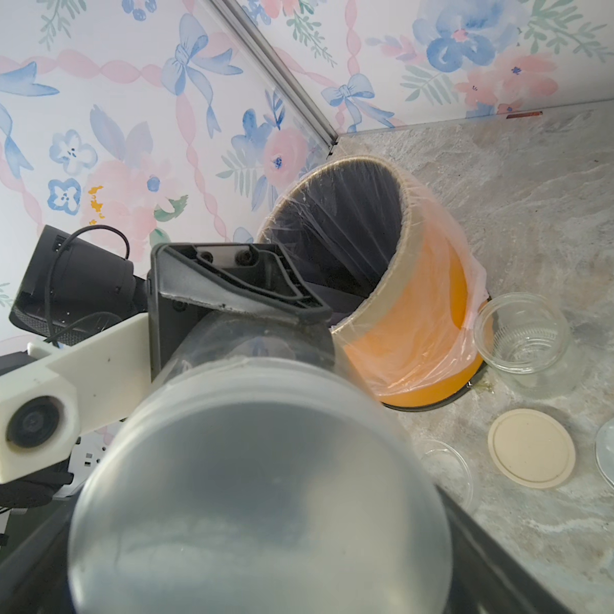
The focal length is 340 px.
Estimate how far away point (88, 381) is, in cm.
16.5
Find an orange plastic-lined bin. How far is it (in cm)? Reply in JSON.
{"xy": [377, 248], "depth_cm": 48.2}
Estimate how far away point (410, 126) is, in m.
0.742
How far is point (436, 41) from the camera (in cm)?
55.7
